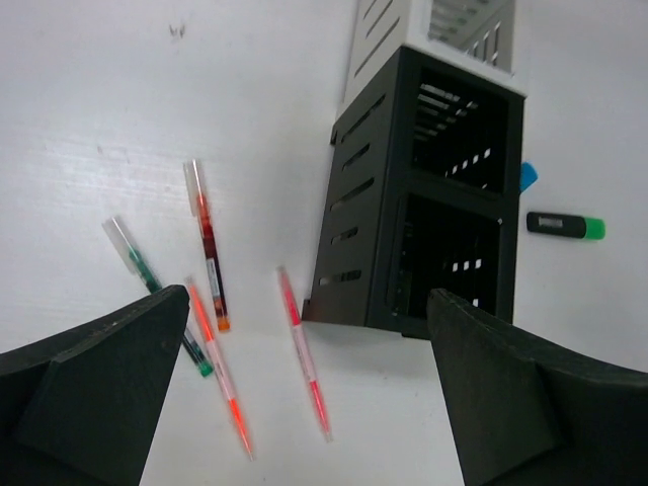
<question>To slide the orange pen seen at (x=219, y=370) toward the centre of the photo, which side of it should you push on, left or right?</question>
<answer>left</answer>
<question>If the image were mistakenly rotated 180 degrees, which side of centre would the orange pen seen at (x=219, y=370) land on, left or right?</question>
<answer>right</answer>
